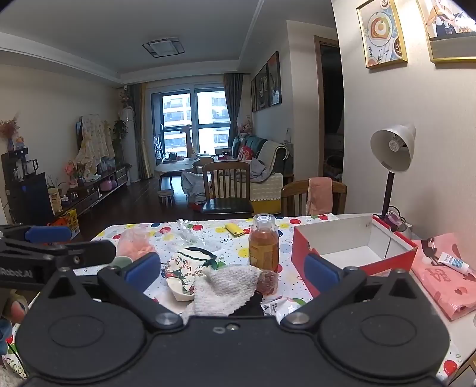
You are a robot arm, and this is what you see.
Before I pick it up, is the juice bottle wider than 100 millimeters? no
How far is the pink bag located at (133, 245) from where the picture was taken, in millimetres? ~556 millimeters
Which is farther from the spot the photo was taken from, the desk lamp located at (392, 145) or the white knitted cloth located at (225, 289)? the desk lamp
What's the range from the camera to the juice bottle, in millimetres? ~426 millimeters
